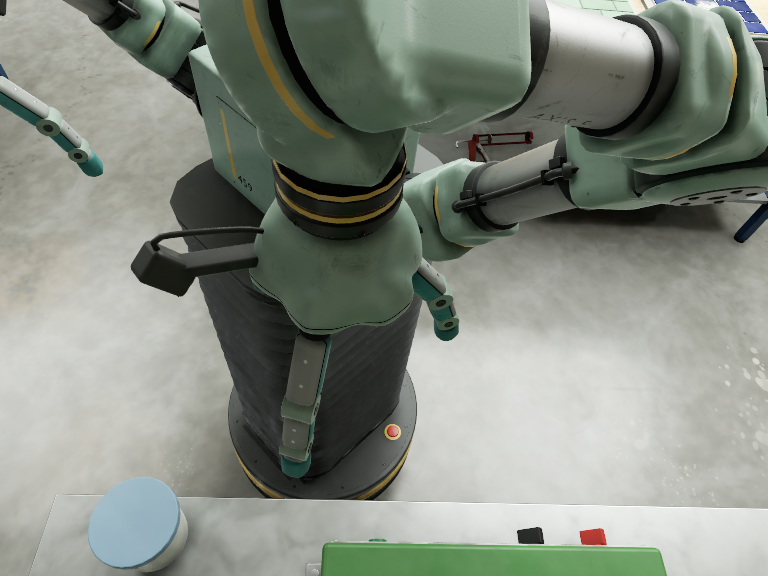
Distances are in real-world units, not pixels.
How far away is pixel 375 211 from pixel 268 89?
76 millimetres

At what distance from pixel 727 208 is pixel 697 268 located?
1.534 feet

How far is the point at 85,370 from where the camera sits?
183.1 centimetres

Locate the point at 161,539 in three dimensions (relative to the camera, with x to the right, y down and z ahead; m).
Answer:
(-0.270, 0.305, 0.654)

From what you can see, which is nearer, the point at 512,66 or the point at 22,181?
the point at 512,66

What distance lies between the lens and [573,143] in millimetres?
404

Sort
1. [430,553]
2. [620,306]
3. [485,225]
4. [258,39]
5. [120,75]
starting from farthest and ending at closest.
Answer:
[120,75] > [620,306] > [430,553] > [485,225] > [258,39]

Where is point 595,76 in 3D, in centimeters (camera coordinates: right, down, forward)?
(8.7, -8.7, 22.2)

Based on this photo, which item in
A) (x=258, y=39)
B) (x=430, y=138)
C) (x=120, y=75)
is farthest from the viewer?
(x=120, y=75)

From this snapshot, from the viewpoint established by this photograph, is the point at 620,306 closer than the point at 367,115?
No

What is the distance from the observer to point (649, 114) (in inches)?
9.65

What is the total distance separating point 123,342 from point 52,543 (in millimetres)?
1273

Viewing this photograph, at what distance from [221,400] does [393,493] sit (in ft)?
2.12

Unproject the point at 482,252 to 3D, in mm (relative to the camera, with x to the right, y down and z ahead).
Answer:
(416, -150, 2275)

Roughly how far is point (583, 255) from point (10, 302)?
7.378ft

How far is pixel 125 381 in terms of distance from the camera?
71.64 inches

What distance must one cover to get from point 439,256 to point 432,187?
74 mm

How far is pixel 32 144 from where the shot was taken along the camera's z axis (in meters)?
2.44

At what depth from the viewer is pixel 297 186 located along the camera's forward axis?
0.22 m

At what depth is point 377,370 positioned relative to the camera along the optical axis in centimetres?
120.0

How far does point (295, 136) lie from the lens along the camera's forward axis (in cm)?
19.2

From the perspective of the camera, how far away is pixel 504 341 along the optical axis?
2.03 meters

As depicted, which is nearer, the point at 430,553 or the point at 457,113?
the point at 457,113
